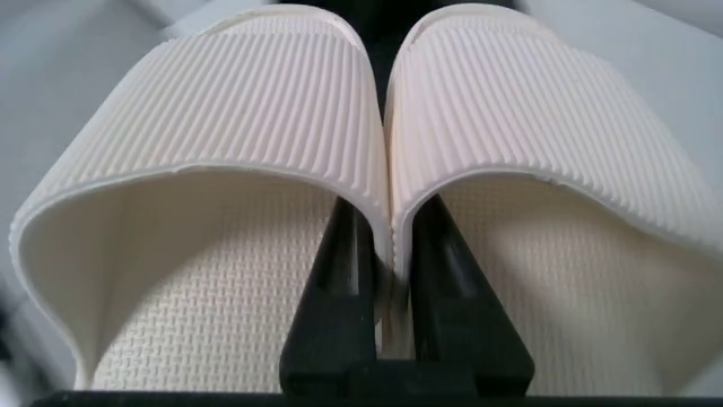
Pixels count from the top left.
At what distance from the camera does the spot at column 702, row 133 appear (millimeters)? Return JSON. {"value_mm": 269}
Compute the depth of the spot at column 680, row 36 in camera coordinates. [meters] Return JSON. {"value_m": 0.314}
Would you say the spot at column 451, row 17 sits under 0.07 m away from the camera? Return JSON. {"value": false}
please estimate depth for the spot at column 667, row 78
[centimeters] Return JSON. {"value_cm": 29.4}
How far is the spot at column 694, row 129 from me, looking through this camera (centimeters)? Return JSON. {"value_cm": 27.1}
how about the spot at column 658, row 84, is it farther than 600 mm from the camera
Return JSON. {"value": false}
